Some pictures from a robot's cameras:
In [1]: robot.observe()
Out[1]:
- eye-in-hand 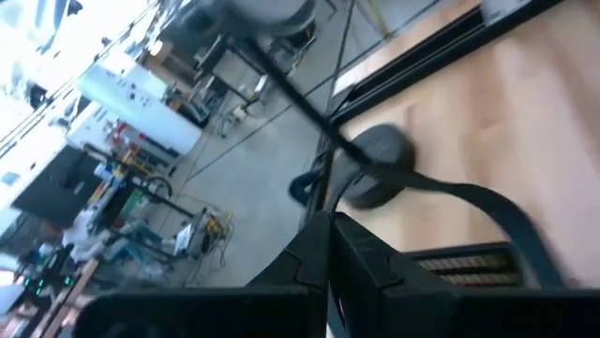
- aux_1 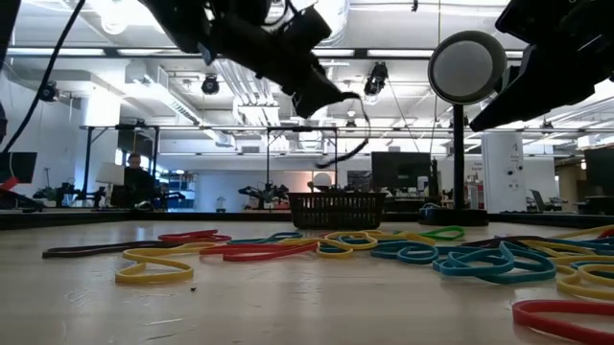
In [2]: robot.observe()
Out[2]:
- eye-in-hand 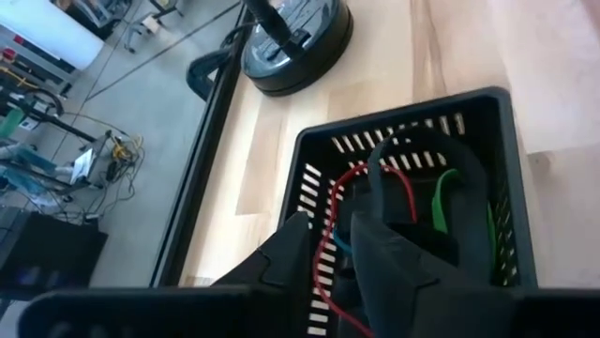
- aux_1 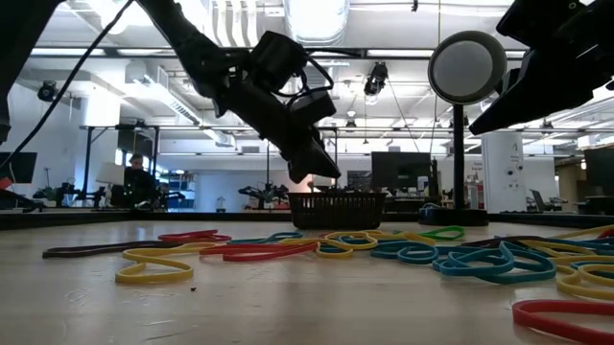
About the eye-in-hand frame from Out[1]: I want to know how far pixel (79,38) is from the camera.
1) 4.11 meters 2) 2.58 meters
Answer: 1
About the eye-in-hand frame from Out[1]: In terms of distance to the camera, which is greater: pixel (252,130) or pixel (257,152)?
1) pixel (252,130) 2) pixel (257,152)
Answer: 1
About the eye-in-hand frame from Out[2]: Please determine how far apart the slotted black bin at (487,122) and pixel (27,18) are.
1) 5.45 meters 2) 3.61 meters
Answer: 1
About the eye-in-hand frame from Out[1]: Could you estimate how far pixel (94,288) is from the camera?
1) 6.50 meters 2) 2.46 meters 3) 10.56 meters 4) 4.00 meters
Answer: 2
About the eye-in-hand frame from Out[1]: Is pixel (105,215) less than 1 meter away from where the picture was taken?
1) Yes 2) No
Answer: 2
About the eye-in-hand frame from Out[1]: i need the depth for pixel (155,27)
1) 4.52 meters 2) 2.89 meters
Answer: 1
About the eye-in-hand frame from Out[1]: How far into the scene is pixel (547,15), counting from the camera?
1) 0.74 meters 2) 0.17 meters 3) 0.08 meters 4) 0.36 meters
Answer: 4
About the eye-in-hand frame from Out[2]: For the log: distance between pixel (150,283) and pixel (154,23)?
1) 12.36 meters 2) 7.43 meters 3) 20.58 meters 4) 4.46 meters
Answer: 4
